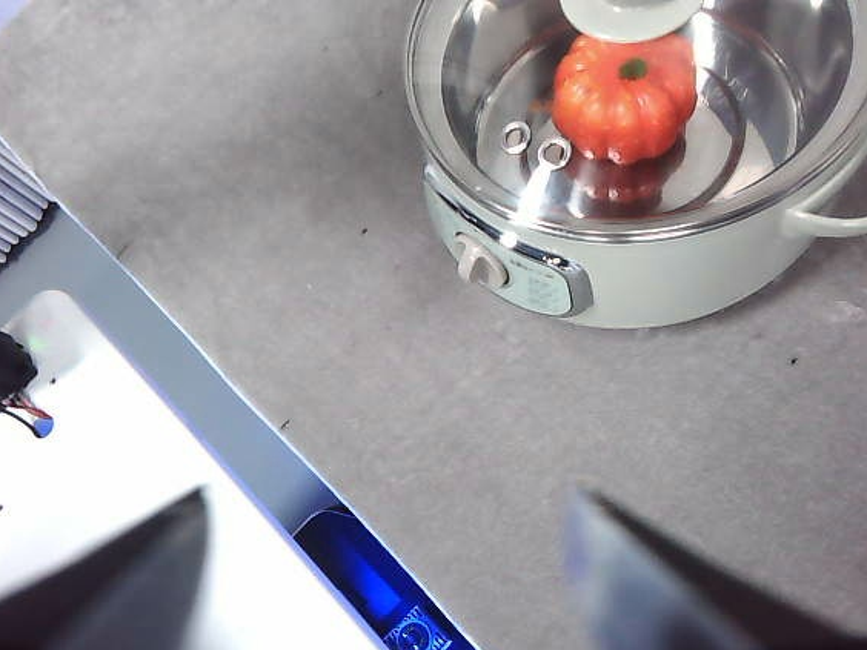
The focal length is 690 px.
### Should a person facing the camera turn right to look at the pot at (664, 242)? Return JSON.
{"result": "no"}

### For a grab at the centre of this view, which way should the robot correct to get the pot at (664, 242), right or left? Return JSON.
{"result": "right"}

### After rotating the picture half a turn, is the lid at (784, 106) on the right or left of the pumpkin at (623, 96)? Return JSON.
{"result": "left"}

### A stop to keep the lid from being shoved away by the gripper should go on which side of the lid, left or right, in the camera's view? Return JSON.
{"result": "right"}

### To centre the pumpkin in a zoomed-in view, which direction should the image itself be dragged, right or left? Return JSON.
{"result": "left"}

